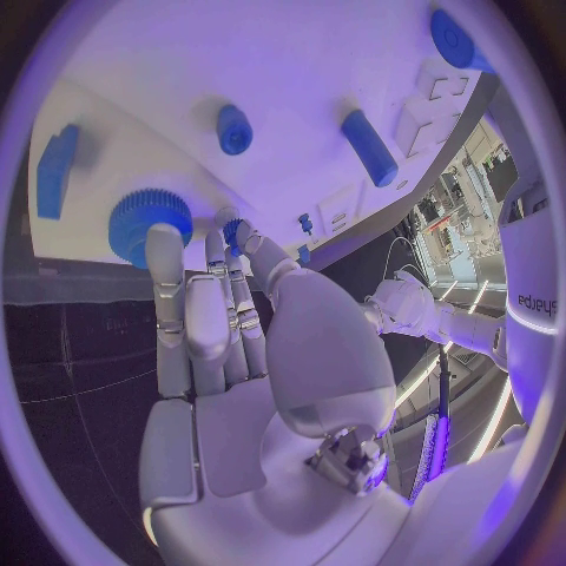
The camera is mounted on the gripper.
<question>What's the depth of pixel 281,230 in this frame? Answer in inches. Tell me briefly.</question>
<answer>Seen from the camera, pixel 281,230 lies at a depth of 7.9 in.</answer>
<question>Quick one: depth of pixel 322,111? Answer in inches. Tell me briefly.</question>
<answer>The distance from the camera to pixel 322,111 is 2.4 in.</answer>
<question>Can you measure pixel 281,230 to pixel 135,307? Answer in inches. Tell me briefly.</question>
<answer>The vector from pixel 281,230 to pixel 135,307 has a length of 30.4 in.</answer>
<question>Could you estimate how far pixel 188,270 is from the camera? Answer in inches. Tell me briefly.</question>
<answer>Pixel 188,270 sits 7.3 in from the camera.</answer>
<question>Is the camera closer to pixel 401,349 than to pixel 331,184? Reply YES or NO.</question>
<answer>NO</answer>
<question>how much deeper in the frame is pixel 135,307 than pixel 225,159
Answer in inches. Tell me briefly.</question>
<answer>Pixel 135,307 sits deeper in the scene than pixel 225,159, by 19.3 in.</answer>
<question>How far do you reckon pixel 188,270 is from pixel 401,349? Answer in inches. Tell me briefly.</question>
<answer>The 3D distance between pixel 188,270 and pixel 401,349 comes to 62.7 in.</answer>
